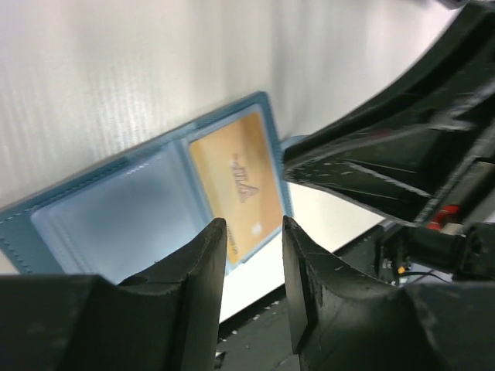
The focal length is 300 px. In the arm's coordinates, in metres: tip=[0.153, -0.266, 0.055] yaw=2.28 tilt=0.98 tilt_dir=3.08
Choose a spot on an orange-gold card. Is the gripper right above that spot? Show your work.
Orange-gold card: at (230, 158)
Going straight down, the gripper lands at: (207, 209)
Offset right in the image ≈ 0.018 m
Offset up in the image ≈ 0.028 m
Image right, in the arm's axes = (cos(yaw), sin(yaw)) = (cos(2.28), sin(2.28)) = (-0.651, 0.759)
Image up, in the arm's axes = (-sin(yaw), cos(yaw)) = (-0.759, -0.651)
Move = offset right × image right + offset up × image up = 0.018 × (-0.651, 0.759) + 0.028 × (-0.759, -0.651) = (-0.033, -0.005) m
Goal = tip + move = (0.153, -0.266) + (-0.033, -0.005) = (0.120, -0.271) m
Distance to move = √((-0.033)² + (-0.005)²) = 0.033 m
Lined up (within 0.02 m)? 0.033 ≥ 0.02, so no
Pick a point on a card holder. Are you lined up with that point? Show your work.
Card holder: at (112, 220)
Going straight down, the gripper lands at: (207, 209)
Offset right in the image ≈ -0.052 m
Offset up in the image ≈ 0.005 m, after correcting for the viewing angle (in raw pixels, the point is below the landing spot)
Image right, in the arm's axes = (cos(yaw), sin(yaw)) = (cos(2.28), sin(2.28)) = (-0.651, 0.759)
Image up, in the arm's axes = (-sin(yaw), cos(yaw)) = (-0.759, -0.651)
Move = offset right × image right + offset up × image up = -0.052 × (-0.651, 0.759) + 0.005 × (-0.759, -0.651) = (0.030, -0.043) m
Goal = tip + move = (0.153, -0.266) + (0.030, -0.043) = (0.183, -0.309) m
Distance to move = √(0.030² + (-0.043)²) = 0.052 m
Lined up (within 0.02 m)? 0.052 ≥ 0.02, so no
